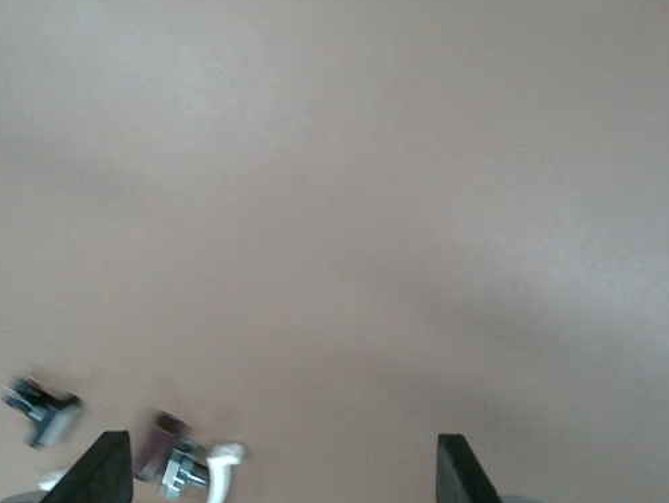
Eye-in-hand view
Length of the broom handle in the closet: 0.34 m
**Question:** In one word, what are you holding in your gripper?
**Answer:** Nothing

**Question:** Is the surface at (602, 246) more than 710 mm from where the picture was taken? Return JSON.
**Answer:** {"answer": false}

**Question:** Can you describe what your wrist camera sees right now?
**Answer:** I see a mostly bare, plain beige-grey surface with soft patches of light and shadow. A few small, blurry objects are at the lower left, including dark and metallic-looking pieces and a curved white one. Two dark gripper fingers poke in at the bottom edge.

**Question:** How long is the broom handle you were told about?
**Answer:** The broom handle is 0.34 m long.

**Question:** How far is the point at (181, 471) away from the surface at (157, 28) in mm? Return JSON.
**Answer:** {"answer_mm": 410}

